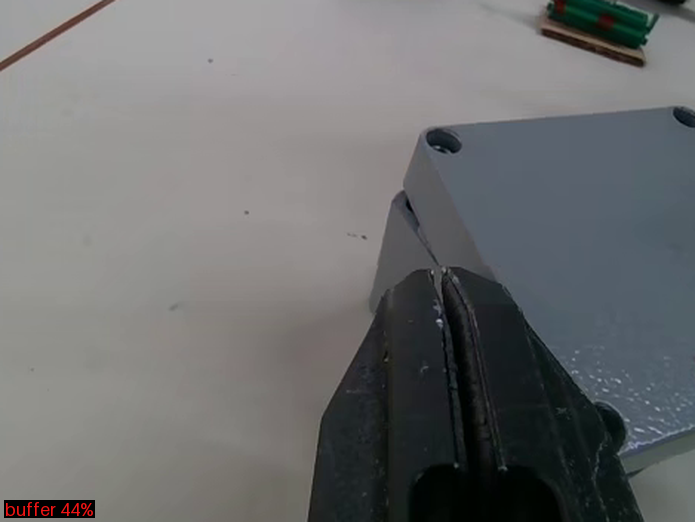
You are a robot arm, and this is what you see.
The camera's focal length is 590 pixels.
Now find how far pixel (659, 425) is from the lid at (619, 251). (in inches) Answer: Around 1.3 inches
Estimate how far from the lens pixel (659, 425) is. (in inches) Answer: Around 3.5 inches
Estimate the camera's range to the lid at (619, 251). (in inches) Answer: Around 4.3 inches
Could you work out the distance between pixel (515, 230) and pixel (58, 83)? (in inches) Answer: Around 6.1 inches
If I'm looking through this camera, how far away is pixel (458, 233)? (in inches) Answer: Around 4.3 inches
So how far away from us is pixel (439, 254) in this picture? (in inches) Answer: Around 4.6 inches
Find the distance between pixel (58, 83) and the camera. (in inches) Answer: Around 7.4 inches
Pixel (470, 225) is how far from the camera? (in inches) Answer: Around 4.2 inches
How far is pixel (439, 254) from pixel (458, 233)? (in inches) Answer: Around 0.3 inches
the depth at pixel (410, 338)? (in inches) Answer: Around 3.0 inches
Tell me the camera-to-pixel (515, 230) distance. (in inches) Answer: Around 4.2 inches
